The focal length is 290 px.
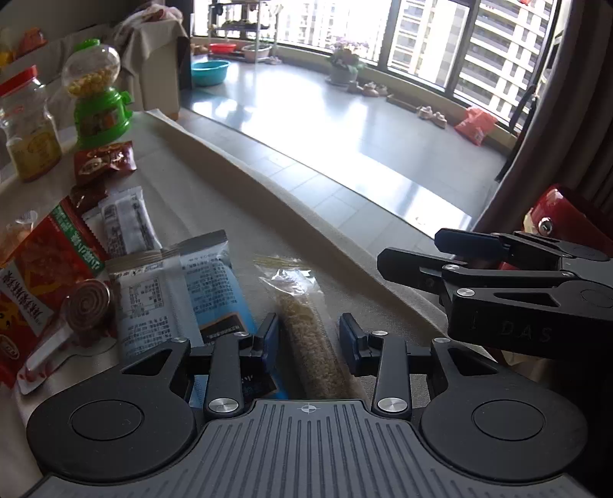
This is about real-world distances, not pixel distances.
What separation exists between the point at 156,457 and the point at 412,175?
151.0cm

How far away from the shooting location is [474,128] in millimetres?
1826

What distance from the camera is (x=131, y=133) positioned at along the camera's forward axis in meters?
0.311

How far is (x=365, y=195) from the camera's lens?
116.9 cm

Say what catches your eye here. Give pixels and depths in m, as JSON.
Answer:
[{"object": "cloth-covered counter", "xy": [215, 179], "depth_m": 0.257}]

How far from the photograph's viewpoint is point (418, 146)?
1.622 m

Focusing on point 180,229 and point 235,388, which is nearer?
point 235,388

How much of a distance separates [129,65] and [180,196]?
4.491ft

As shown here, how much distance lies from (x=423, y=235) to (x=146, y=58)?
60.71 inches

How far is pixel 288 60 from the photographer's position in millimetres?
2585

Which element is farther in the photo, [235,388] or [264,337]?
[264,337]

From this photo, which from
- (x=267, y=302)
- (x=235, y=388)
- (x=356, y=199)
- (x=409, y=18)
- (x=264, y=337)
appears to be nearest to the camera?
(x=235, y=388)

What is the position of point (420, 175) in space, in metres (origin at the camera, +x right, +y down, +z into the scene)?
(0.593, -0.409, 1.387)

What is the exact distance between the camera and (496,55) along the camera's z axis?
5.078ft

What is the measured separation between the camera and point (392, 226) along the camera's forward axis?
105.1 cm

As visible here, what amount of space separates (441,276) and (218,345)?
98 mm

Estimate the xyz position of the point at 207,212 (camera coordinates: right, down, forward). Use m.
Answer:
(-0.084, -0.034, 0.230)

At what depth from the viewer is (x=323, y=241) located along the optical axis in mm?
214
